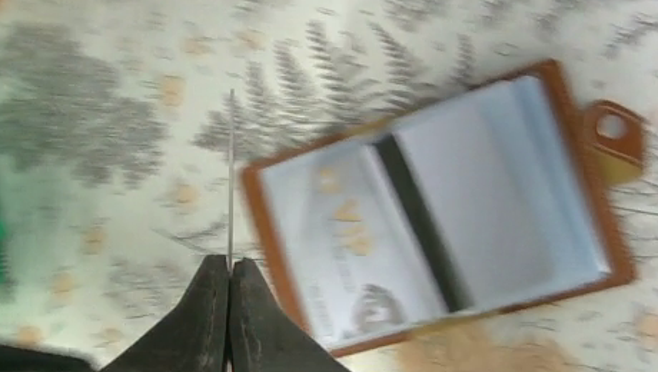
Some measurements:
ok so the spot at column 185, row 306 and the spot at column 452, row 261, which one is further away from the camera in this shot spot at column 452, row 261
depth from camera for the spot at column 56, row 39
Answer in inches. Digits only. 13.5
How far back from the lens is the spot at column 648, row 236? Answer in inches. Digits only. 11.4
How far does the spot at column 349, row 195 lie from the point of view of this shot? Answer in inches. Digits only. 11.8
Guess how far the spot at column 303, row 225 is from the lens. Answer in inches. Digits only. 11.9
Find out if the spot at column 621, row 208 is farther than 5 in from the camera yes
